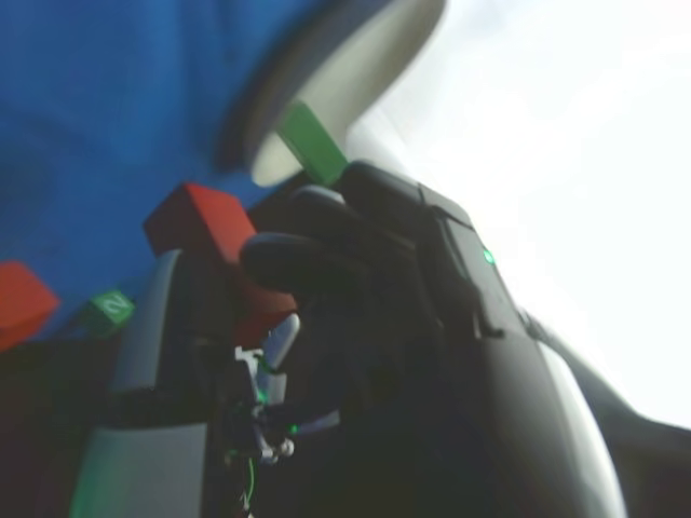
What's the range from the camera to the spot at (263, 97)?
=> 8.1 inches
